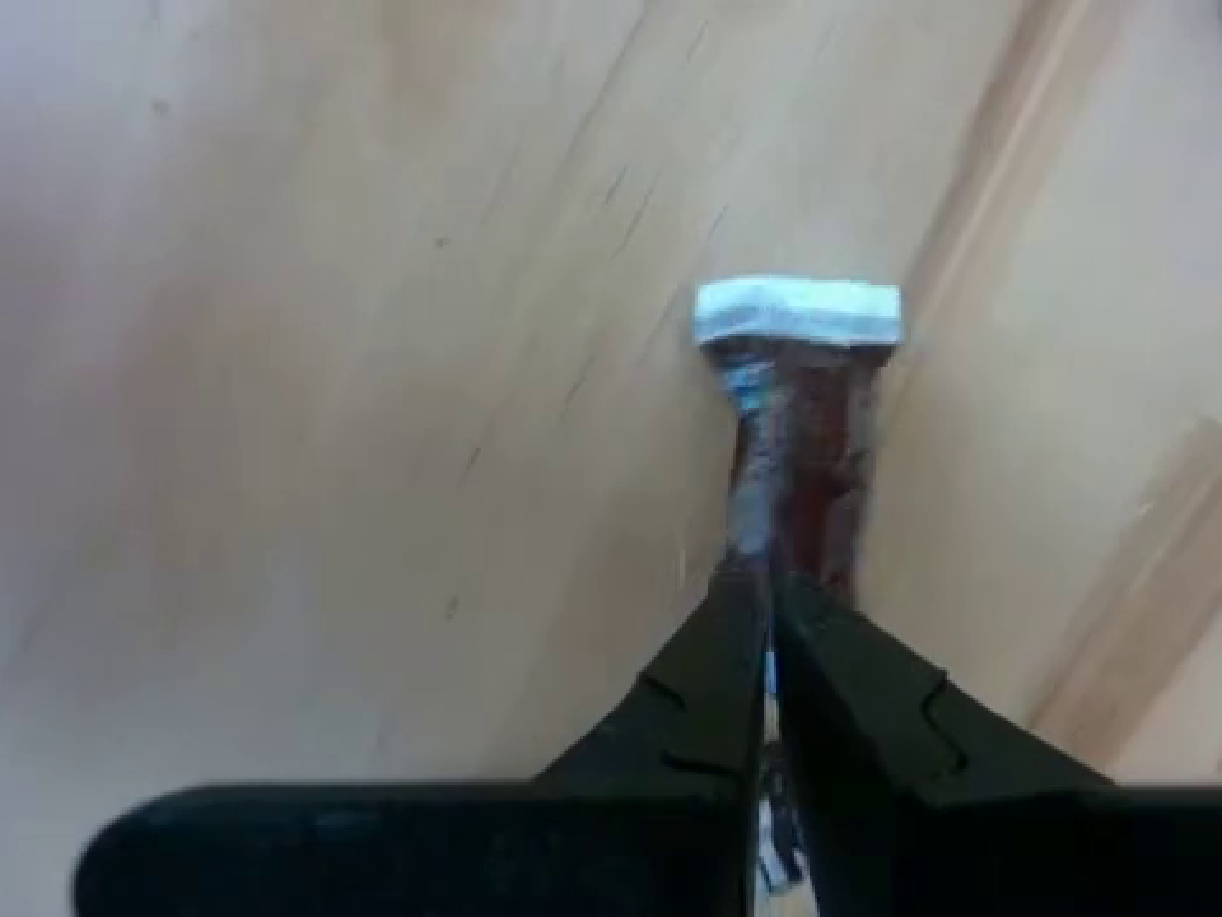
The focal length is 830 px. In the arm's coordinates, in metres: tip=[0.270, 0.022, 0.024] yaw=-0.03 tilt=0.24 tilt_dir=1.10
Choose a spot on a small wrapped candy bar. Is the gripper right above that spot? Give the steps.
Small wrapped candy bar: pixel (803, 408)
Where the gripper would land: (740, 561)
Gap right in the picture ≈ 0.009 m
Gap up in the picture ≈ 0.025 m
Picture right, in the arm's axes = (cos(yaw), sin(yaw)) = (cos(-0.03), sin(-0.03)) = (1.000, -0.030)
Picture up, in the arm's axes = (-sin(yaw), cos(yaw)) = (0.030, 1.000)
Move = gap right × picture right + gap up × picture up = 0.009 × (1.000, -0.030) + 0.025 × (0.030, 1.000) = (0.010, 0.025) m
New position = tip + move = (0.270, 0.022) + (0.010, 0.025) = (0.280, 0.047) m
Distance to move = √(0.010² + 0.025²) = 0.027 m
Lined up (within 0.02 m)? 0.027 ≥ 0.02, so no
